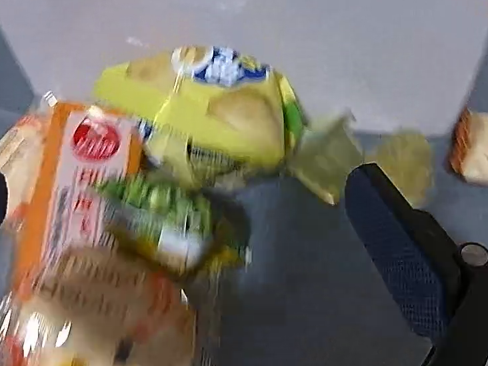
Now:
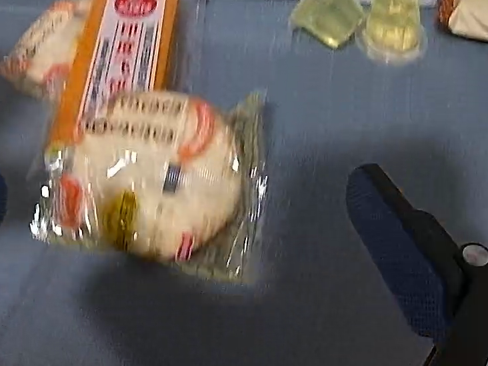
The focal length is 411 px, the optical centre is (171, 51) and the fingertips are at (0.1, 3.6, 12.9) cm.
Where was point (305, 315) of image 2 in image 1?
out of view
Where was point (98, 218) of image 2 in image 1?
out of view
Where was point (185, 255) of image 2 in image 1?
out of view
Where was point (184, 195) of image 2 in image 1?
out of view
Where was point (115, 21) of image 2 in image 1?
[73, 165]
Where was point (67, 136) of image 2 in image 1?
[18, 289]
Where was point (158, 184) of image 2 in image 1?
[108, 354]
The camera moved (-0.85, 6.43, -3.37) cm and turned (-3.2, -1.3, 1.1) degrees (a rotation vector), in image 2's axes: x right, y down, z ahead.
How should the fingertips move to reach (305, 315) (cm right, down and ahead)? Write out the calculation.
Same point in image 1: out of view, so can't triangulate
Estimated depth ~ 13.1 cm
Right of the camera ~ 5.3 cm
Down from the camera ~ 10.4 cm
Offset = (right, down, depth) - fingertips = (5.3, 10.4, 13.1) - (0.1, 3.6, 12.9) = (5.2, 6.8, 0.2) cm
Between the fingers? no
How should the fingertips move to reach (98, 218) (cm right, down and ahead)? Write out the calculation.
Same point in image 1: out of view, so can't triangulate
Estimated depth ~ 15.8 cm
Right of the camera ~ -3.0 cm
Down from the camera ~ 6.9 cm
Offset = (right, down, depth) - fingertips = (-3.0, 6.9, 15.8) - (0.1, 3.6, 12.9) = (-3.1, 3.3, 2.9) cm
Between the fingers? no
